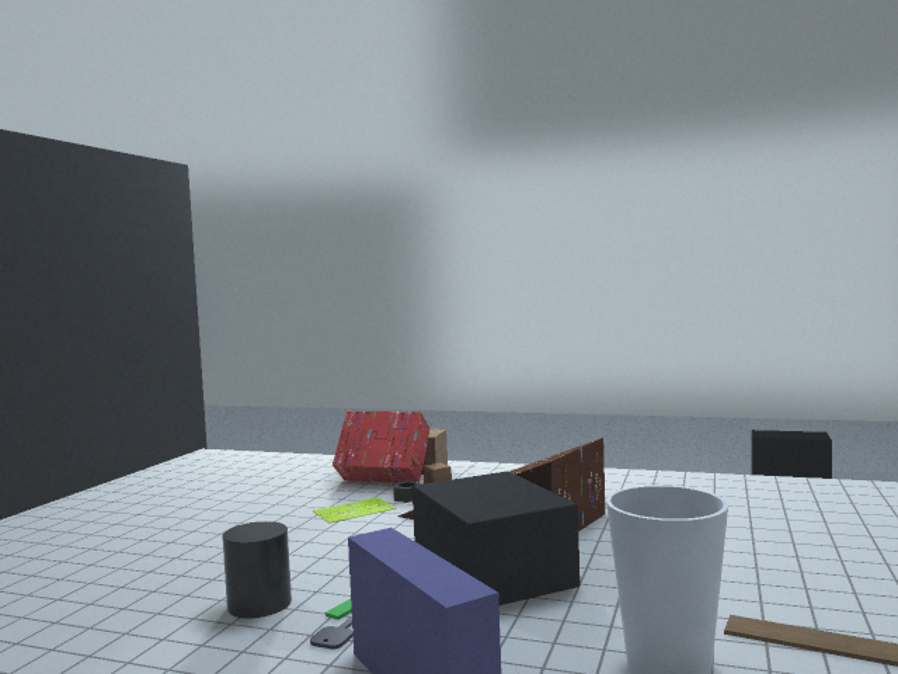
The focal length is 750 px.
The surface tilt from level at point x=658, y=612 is 84 degrees.
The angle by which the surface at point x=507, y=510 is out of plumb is 88 degrees.
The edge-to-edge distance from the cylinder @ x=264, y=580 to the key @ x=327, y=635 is 6 cm.
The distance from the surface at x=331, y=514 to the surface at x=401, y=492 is 9 cm.
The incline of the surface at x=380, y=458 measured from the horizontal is 49 degrees.
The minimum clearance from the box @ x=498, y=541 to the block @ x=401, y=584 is 7 cm.
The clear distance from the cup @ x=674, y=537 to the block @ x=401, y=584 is 10 cm.
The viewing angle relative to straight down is 85 degrees.
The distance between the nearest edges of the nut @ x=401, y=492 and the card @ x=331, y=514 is 1 cm.
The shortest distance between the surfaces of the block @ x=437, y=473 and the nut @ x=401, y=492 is 3 cm.
